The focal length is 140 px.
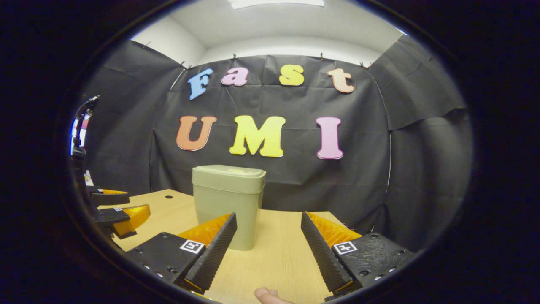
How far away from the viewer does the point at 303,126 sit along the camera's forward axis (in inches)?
33.29

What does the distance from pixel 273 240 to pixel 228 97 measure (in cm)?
108.0

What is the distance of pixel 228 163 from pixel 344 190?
0.79 meters

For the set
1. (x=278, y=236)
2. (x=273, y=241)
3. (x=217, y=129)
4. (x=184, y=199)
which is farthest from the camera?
(x=217, y=129)

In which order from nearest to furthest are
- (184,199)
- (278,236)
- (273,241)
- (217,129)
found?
(273,241) < (278,236) < (184,199) < (217,129)

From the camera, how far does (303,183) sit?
80.3 centimetres

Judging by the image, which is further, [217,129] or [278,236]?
[217,129]

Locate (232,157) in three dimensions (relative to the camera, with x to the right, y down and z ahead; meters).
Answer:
(-0.262, 0.005, 0.872)

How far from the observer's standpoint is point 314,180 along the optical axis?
0.79 m

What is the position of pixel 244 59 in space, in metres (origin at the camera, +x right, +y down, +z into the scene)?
(-0.259, -1.056, 0.942)

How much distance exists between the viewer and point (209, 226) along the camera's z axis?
0.10 m

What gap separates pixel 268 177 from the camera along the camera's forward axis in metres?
0.83

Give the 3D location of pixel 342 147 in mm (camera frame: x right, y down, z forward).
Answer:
(445, -64, 761)

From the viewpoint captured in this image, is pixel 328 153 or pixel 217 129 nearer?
pixel 328 153

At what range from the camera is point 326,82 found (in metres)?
0.82

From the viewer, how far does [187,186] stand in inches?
32.29

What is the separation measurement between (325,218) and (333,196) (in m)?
0.18

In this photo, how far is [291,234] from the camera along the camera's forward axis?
48.6 cm

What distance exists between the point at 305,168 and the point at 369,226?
76.3 centimetres

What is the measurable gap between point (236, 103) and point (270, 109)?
271 millimetres

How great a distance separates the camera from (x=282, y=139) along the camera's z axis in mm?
862

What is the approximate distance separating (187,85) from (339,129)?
4.486 ft

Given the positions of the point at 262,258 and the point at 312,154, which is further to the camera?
the point at 312,154
